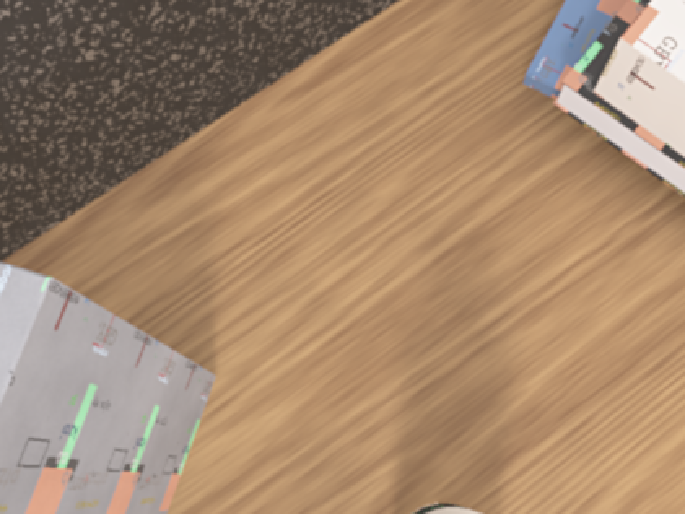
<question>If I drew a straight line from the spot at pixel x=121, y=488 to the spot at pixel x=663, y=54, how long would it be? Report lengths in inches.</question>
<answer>Straight line: 13.4 inches.</answer>
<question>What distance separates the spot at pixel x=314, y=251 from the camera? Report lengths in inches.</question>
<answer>19.8 inches, roughly.</answer>
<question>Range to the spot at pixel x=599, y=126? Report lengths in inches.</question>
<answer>Maybe 19.3 inches.</answer>
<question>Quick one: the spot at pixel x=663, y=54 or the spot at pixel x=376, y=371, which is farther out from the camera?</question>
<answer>The spot at pixel x=376, y=371 sits farther back.</answer>
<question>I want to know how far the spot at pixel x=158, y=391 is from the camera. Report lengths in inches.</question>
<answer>Its depth is about 15.4 inches.</answer>
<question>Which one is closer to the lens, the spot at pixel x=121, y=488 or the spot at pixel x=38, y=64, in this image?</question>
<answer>The spot at pixel x=121, y=488 is in front.</answer>
